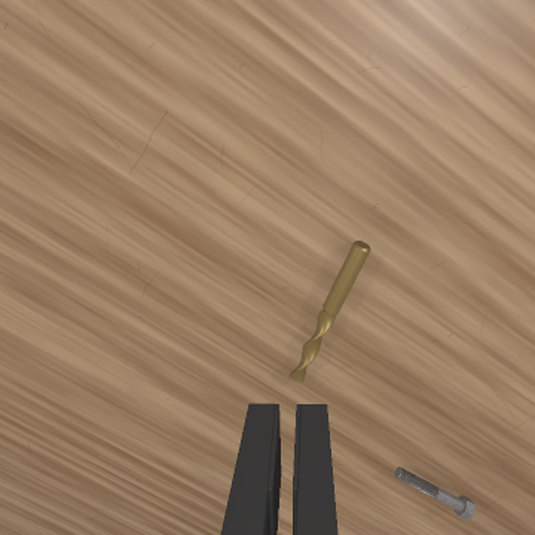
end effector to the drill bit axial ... 6.8 cm
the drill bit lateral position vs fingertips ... right by 1.1 cm
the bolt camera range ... 19.7 cm
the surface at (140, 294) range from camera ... 17.4 cm
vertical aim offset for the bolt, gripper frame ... down by 11.4 cm
